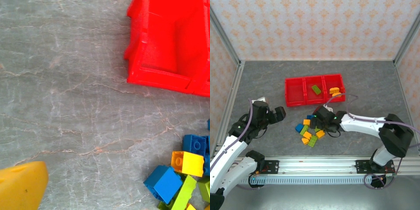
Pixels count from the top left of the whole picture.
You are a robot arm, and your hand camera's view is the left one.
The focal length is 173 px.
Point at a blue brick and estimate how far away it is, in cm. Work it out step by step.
Position in the image: (165, 183)
Endpoints: (153, 196), (174, 171)
Apparent size = √((174 - 153)² + (196 - 171)²) = 33 px
Real size ≈ 4.9 cm
Distance from the camera = focal length × real size / apparent size = 173 × 4.9 / 33 = 25.7 cm
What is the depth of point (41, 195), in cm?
9.2
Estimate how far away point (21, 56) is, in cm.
24.0
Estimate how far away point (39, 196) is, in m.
0.089
